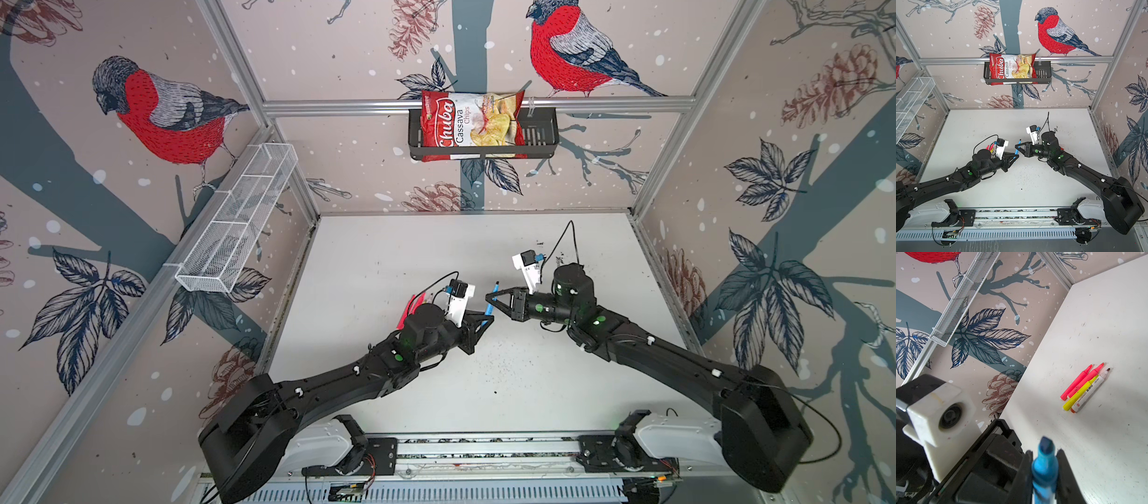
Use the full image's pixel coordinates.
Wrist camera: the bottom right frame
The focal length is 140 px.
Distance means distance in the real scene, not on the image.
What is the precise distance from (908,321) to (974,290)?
0.254m

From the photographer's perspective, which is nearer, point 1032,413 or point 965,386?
point 1032,413

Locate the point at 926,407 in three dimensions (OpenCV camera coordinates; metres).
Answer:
(-0.059, 0.018, 0.102)

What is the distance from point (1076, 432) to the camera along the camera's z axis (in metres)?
0.317

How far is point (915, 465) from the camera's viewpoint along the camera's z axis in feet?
0.579

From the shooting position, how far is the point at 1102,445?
9.99 inches

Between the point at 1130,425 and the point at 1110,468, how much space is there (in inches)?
3.11

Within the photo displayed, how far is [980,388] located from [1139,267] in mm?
720

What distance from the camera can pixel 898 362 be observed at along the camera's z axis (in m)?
0.599

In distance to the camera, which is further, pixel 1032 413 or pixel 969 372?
pixel 969 372

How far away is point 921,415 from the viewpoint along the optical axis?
98 millimetres

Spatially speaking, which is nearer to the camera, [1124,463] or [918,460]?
[918,460]

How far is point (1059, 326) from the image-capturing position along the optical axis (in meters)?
0.587

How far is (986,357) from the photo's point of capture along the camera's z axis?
0.684 m

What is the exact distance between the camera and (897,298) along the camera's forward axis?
1.803 feet

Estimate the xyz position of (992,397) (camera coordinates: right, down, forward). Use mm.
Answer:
(-138, 94, 746)

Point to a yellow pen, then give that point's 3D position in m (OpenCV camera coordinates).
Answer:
(1080, 394), at (0.148, 0.038, 0.335)

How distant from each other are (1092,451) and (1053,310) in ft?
2.144
